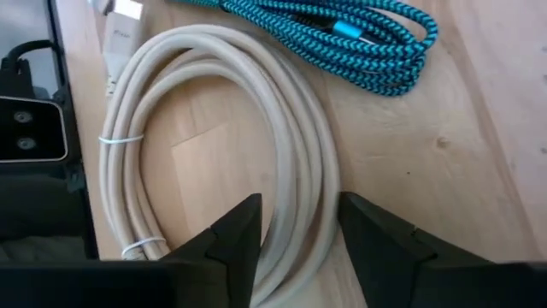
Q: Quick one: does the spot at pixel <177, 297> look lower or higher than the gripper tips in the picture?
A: In the picture, the spot at pixel <177, 297> appears lower than the gripper tips.
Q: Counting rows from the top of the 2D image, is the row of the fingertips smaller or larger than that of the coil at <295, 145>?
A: The row number is larger for the fingertips.
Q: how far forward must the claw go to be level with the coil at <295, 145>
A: Still 0.2 inches.
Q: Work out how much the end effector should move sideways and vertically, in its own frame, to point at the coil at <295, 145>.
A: Move 0.1 inches left and 0.9 inches up.
